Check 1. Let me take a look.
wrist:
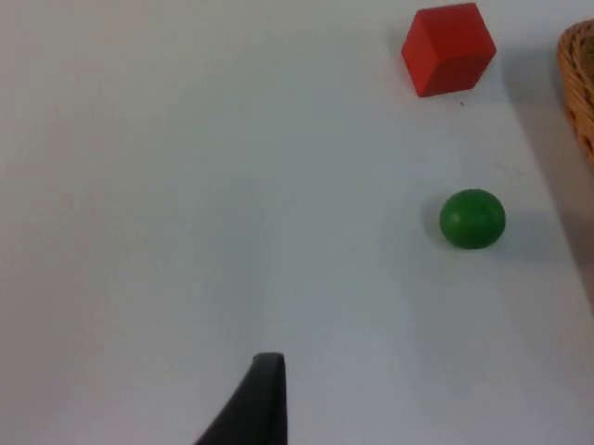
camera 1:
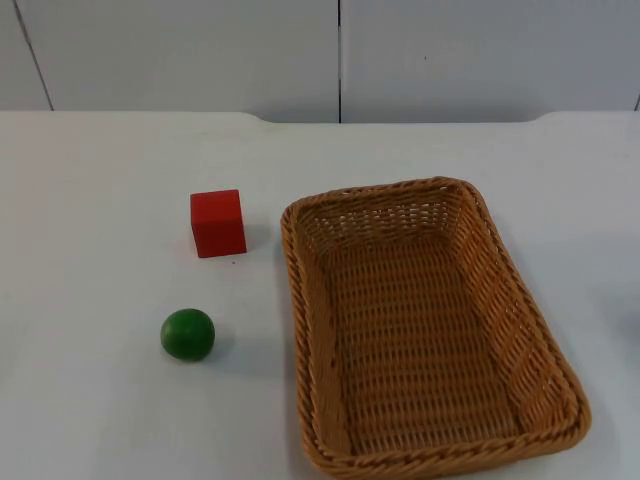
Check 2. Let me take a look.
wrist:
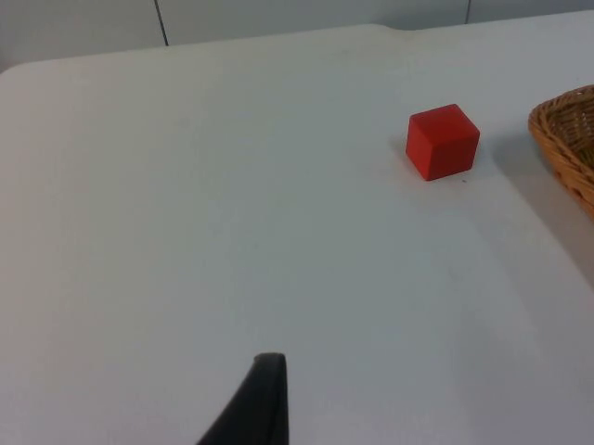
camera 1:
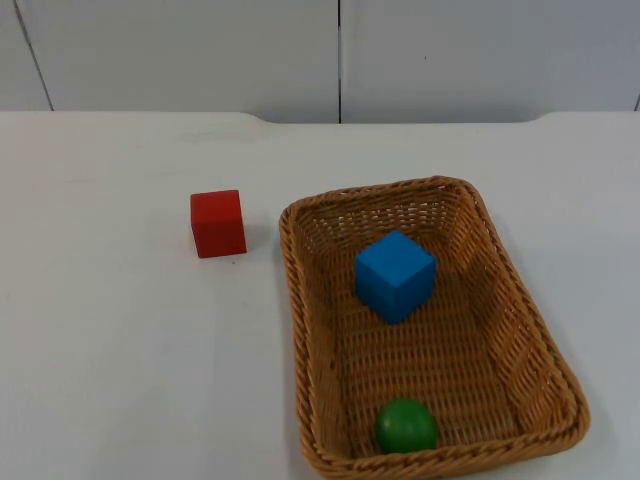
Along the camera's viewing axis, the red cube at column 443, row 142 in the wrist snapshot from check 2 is 20.6 inches out.
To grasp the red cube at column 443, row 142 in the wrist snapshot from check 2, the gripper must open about 2.9 inches.
